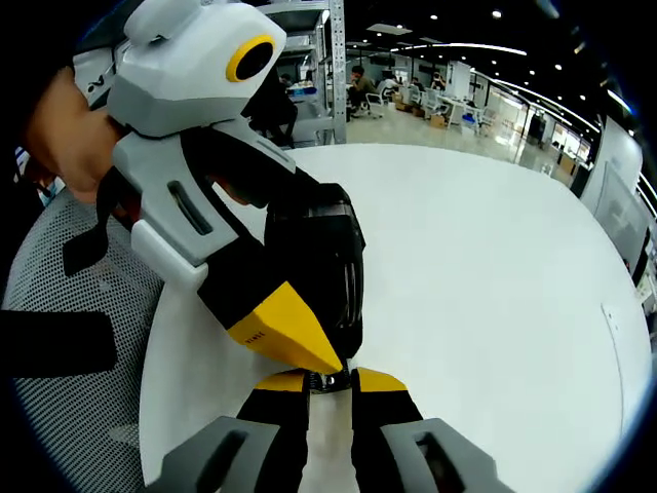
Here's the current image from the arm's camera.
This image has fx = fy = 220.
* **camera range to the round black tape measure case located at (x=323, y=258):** 100 mm
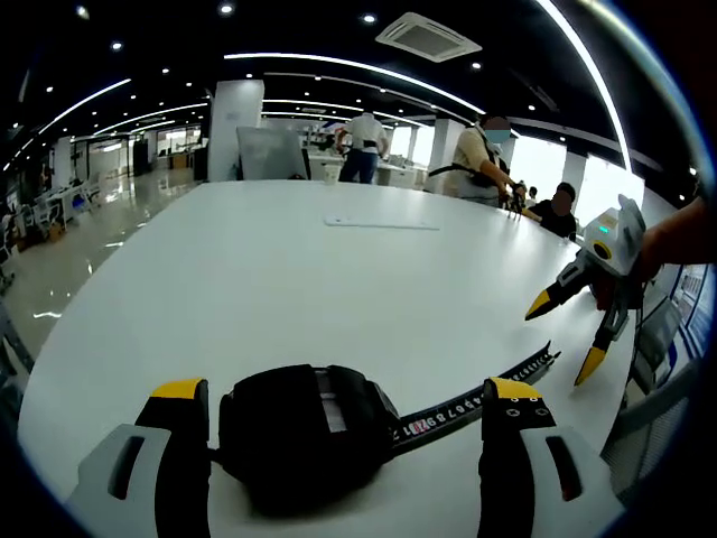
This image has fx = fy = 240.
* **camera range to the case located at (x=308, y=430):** 66 mm
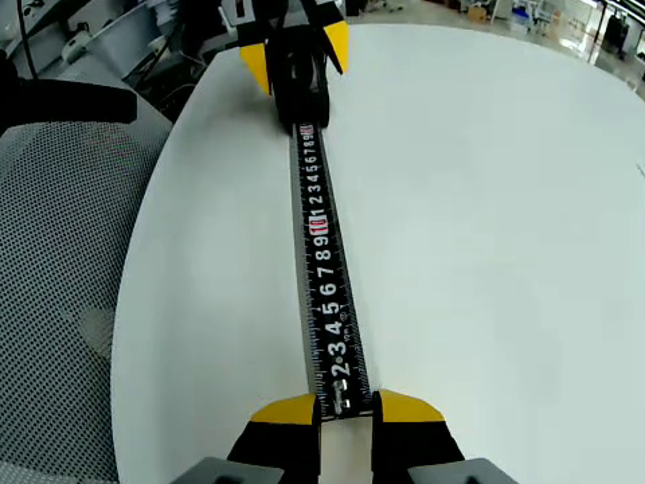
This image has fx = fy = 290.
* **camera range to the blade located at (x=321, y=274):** 143 mm
